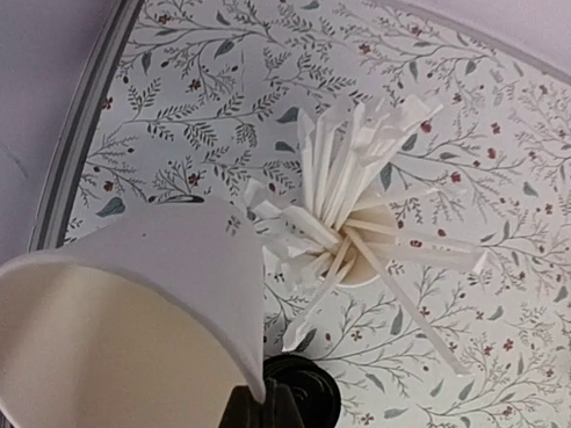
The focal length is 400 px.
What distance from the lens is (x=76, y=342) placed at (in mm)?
126

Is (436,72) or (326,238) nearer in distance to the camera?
(326,238)

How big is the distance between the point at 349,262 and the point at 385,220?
48 mm

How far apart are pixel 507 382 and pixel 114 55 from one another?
664mm

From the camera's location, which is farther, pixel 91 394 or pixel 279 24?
pixel 279 24

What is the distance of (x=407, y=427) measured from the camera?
41.6 centimetres

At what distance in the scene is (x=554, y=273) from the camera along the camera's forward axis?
476mm

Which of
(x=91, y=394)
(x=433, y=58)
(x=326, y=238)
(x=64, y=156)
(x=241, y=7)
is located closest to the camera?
(x=91, y=394)

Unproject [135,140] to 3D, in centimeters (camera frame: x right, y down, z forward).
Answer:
(-16.8, -8.2, 41.5)

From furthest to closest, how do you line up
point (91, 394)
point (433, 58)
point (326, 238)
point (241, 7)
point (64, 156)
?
point (433, 58) → point (241, 7) → point (64, 156) → point (326, 238) → point (91, 394)

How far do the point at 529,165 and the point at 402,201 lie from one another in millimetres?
224

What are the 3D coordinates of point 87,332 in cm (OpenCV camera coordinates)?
(-7.4, 4.6, 13.3)

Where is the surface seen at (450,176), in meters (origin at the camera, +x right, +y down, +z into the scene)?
(0.208, -0.045, 0.467)

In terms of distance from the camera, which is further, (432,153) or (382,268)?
(432,153)

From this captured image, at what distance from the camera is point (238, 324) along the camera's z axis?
8.9cm

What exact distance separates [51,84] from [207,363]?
40.1 cm

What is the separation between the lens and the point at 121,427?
0.389 ft

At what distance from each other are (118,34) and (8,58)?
0.582 ft

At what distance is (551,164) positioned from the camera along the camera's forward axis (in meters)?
0.500

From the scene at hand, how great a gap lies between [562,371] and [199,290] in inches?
24.05

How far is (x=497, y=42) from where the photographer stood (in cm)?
51.6

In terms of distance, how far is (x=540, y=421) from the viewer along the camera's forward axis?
1.456 ft

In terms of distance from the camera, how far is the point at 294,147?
1.448 ft
